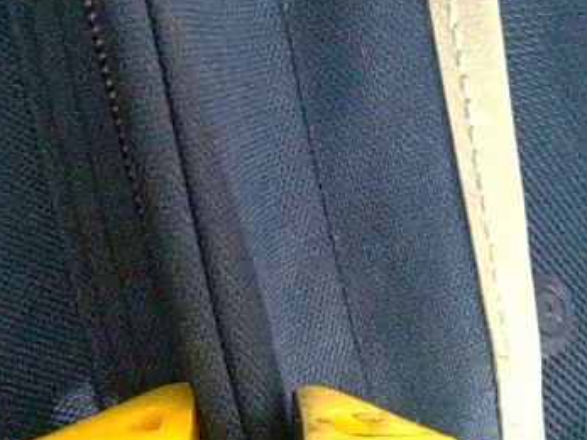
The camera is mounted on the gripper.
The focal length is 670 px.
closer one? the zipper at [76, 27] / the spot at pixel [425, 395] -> The zipper at [76, 27]
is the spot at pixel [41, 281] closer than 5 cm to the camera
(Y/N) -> N
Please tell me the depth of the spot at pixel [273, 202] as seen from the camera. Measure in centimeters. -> 9.7 cm
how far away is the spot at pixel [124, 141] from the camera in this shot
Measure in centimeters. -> 8.2 cm
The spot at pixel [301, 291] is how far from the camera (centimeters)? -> 10.4 cm
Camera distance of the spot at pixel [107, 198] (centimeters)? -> 8.6 cm
